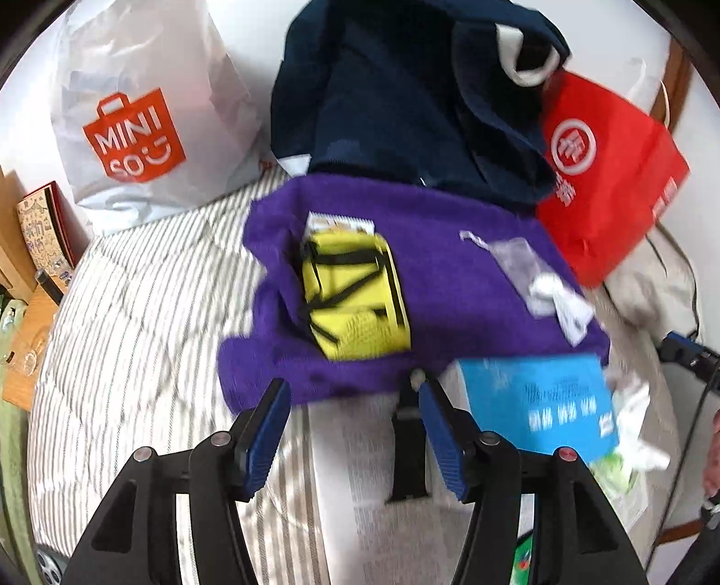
The range offset of the sheer drawstring bag at (517, 259) beyond the blue pack at (537, 402) is 16.3 cm.
The image puts the purple towel at (454, 287) at a depth of 25.5 cm.
Comparing the dark blue bag at (404, 100) and the point at (203, 98), the more distant object is the dark blue bag at (404, 100).
The depth of the small fruit-print packet at (338, 221) is 27.2 cm.
A straight line from the blue pack at (537, 402) to the dark blue bag at (404, 100) would be 34.8 cm long.
Between the point at (518, 456) and the white cloth at (561, 304), the one closer to the camera is the point at (518, 456).
The camera's distance to the point at (413, 242) comes out to 28.4 cm.
